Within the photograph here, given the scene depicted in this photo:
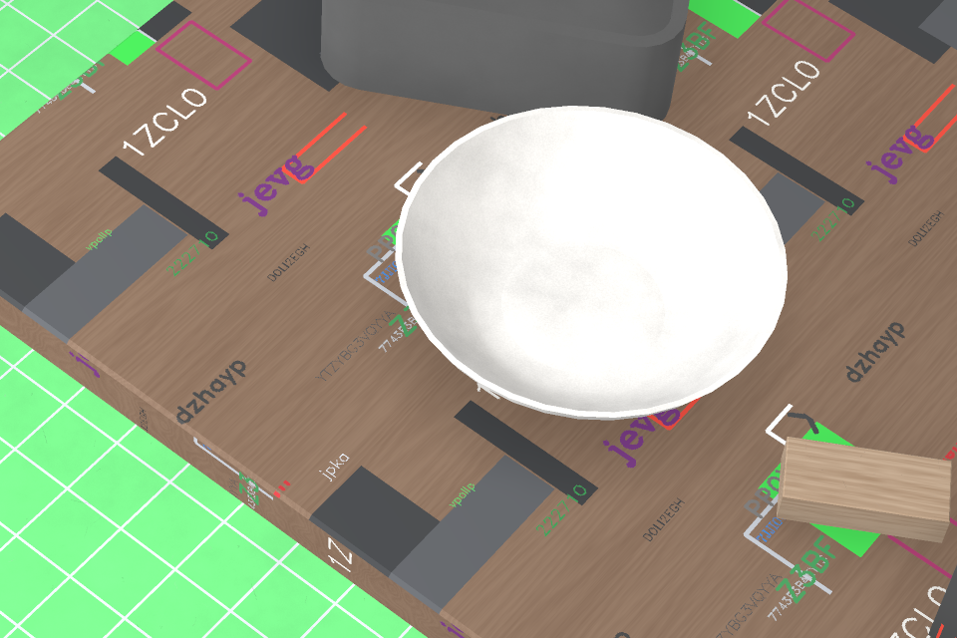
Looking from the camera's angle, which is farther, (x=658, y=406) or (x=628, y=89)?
(x=628, y=89)

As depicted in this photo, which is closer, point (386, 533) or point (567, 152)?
point (386, 533)

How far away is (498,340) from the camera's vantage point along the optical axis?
1227 mm

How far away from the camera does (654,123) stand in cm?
126.0

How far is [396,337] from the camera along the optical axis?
4.034ft

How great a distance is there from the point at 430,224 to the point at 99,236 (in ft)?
0.528

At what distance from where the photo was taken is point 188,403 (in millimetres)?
1200

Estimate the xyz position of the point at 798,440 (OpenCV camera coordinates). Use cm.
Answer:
(14.6, 5.5, 118.7)

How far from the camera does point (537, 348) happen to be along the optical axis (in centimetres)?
122.6

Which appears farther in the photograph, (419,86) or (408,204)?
(419,86)

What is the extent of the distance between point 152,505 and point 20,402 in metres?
0.150

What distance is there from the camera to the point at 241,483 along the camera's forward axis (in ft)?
3.906

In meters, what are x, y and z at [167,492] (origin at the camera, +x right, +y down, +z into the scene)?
(-0.251, 0.141, 2.106)

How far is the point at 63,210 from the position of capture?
4.139 ft

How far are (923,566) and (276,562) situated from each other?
3.195 feet

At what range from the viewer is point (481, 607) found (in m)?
1.146

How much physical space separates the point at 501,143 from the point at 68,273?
0.217 m

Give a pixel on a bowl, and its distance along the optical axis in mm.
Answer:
(591,262), 1259 mm
